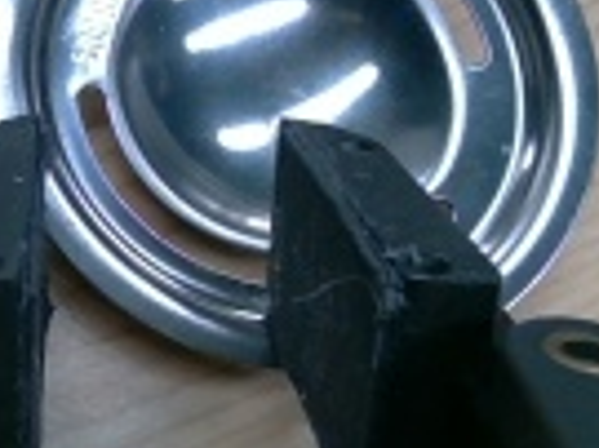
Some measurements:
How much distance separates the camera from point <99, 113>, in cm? 10.7 centimeters
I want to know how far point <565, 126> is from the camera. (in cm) 11.8 centimeters
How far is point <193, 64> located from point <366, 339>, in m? 0.047 meters
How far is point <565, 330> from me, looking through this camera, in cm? 7.5 centimeters
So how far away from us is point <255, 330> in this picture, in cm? 10.6 centimeters
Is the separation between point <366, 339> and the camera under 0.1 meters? yes
